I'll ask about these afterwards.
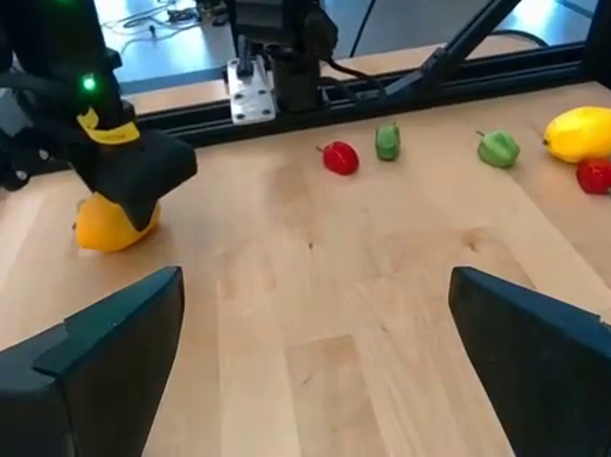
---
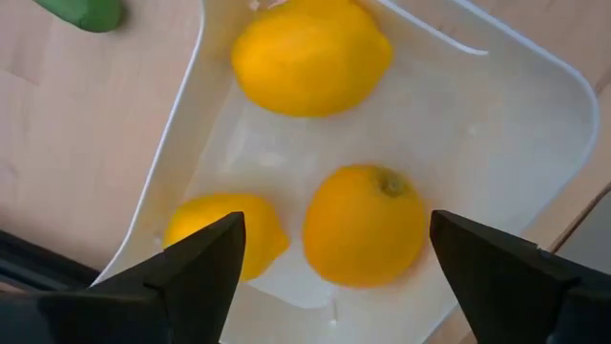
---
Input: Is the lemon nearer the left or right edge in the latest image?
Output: Left
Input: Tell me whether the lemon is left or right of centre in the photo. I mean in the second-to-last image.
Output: Right
